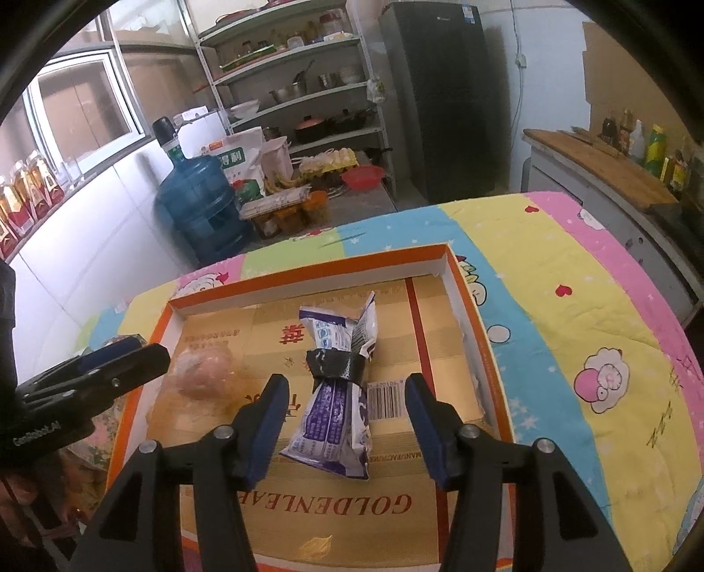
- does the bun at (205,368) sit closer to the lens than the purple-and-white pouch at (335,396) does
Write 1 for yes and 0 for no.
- 0
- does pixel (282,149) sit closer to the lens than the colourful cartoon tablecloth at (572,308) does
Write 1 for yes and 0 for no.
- 0
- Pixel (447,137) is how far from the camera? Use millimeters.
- 1411 mm.
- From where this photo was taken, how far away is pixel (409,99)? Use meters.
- 1.304 m.
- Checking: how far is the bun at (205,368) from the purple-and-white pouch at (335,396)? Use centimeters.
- 10.5 cm.
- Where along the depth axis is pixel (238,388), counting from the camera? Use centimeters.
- 19.9 cm.
